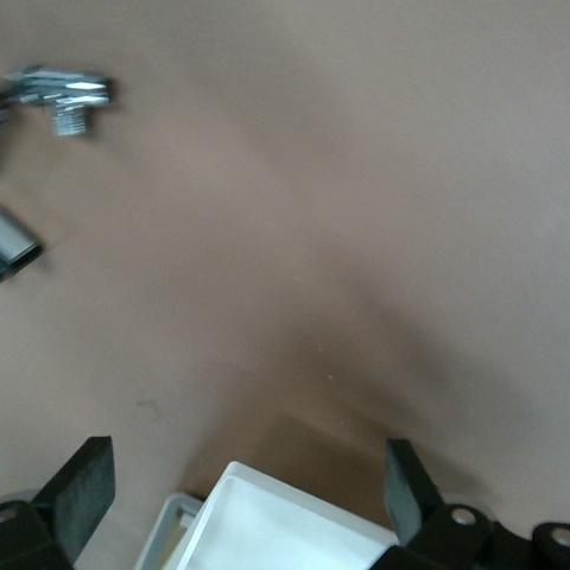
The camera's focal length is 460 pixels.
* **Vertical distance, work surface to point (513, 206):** 0 inches.
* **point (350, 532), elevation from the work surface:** 4 inches.
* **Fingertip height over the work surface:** 7 inches.
